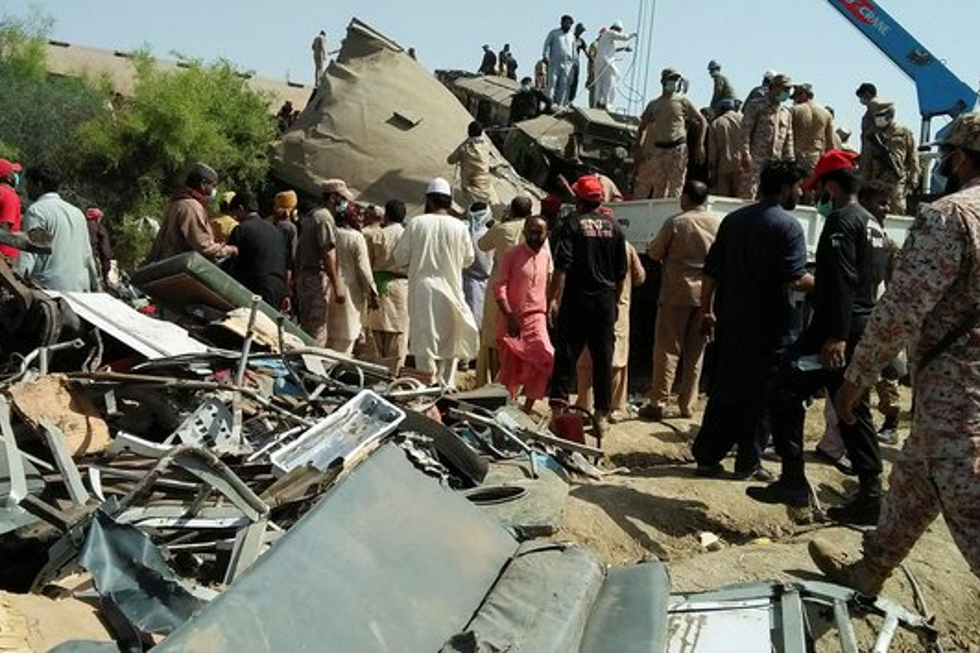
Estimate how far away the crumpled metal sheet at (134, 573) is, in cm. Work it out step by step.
Endpoints: (89, 521), (176, 628)
Physical size ~ 30.1 cm
Size in the image = sqrt((176 - 89)**2 + (628 - 521)**2) = 138 px
Focal length ~ 1100 px
Depth = focal length * physical size / size in the image = 1100 * 30.1 / 138 = 239.9 cm
